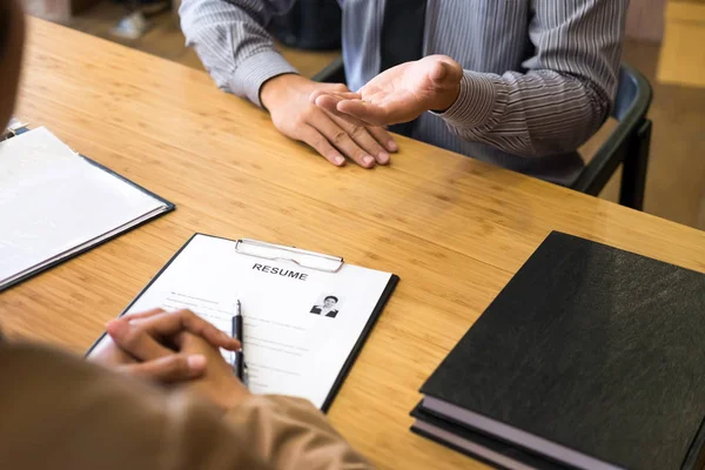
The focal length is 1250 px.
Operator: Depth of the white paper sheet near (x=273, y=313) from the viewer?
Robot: 128.3 centimeters, roughly.
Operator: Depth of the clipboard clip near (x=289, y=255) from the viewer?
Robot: 136.6 centimeters, roughly.
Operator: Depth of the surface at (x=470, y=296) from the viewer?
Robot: 132.4 centimeters, roughly.
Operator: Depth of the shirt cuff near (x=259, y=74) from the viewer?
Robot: 171.7 centimeters, roughly.
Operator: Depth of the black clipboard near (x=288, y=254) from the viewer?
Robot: 136.8 centimeters, roughly.
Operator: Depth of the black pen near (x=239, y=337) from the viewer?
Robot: 124.0 centimeters, roughly.
